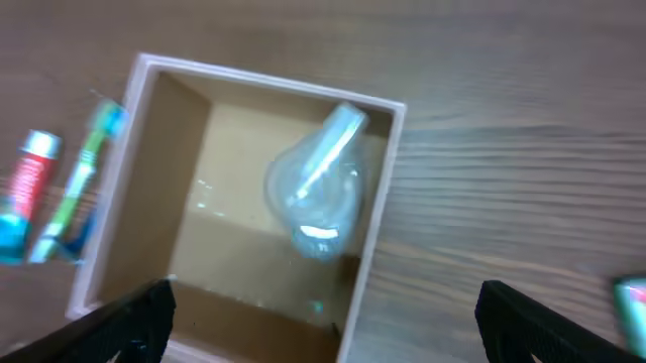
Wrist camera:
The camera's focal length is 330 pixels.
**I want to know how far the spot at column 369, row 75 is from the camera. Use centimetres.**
I'd say 30.8 centimetres.

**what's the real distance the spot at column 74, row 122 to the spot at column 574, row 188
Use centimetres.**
Just about 49.6 centimetres.

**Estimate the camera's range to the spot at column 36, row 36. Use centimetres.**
Approximately 37.2 centimetres.

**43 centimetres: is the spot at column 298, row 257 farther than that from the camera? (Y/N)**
N

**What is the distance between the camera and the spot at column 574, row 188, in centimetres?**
About 27.3 centimetres.

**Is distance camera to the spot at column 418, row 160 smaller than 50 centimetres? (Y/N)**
Y

